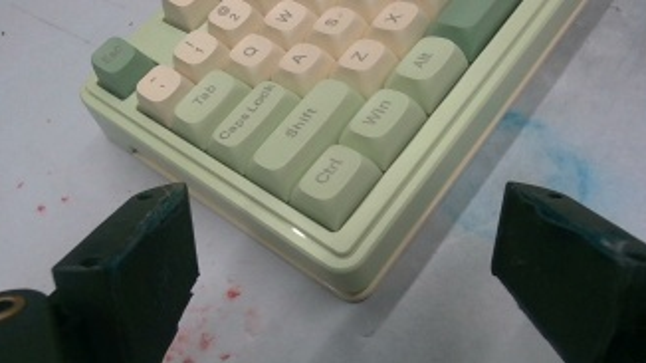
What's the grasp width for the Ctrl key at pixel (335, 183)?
1.7 cm.
